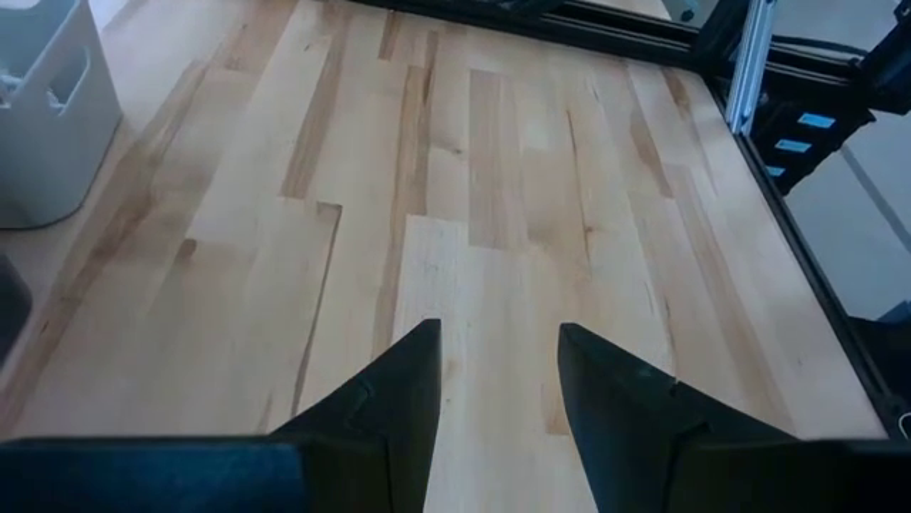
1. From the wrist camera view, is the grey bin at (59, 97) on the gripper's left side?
yes
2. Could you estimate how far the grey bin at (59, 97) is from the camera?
Close to 245 millimetres.
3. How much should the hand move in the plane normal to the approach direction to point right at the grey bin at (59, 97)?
Move the gripper 226 millimetres left and 54 millimetres up.
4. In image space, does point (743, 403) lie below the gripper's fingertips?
Yes.
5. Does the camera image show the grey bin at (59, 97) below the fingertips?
No.
